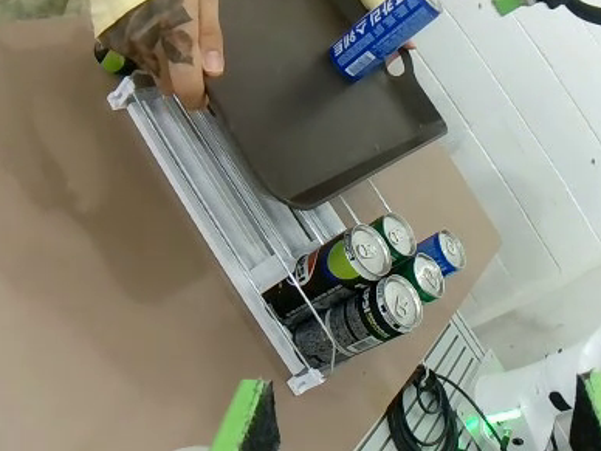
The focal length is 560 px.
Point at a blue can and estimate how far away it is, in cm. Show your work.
Location: (389, 27)
Endpoints: (370, 12), (399, 46)
Size in pixels = √((399 − 370)² + (46 − 12)²) = 45 px
True size ≈ 5.0 cm
Depth = focal length × true size / size in pixels = 560 × 5.0 / 45 = 62.2 cm
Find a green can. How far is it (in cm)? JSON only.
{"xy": [423, 271], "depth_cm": 57.2}
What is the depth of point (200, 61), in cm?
39.7
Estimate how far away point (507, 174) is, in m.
2.061
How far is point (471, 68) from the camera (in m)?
2.027
